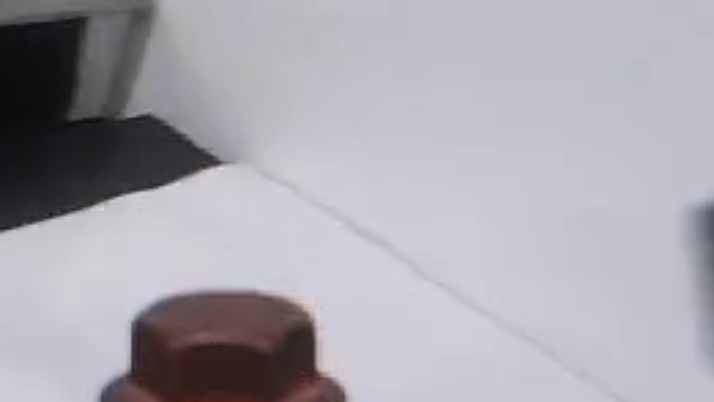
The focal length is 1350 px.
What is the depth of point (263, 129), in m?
0.74
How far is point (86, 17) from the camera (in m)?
0.71
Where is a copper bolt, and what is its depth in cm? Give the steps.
Pixel: (222, 376)
Edge pixels: (129, 373), (321, 373)
Size in pixels = 321 − 129 = 192 px
Physical size ≈ 1.5 cm
Distance from the camera = focal length × physical size ÷ size in pixels = 1350 × 1.5 ÷ 192 = 10.5 cm
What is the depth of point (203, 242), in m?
0.67
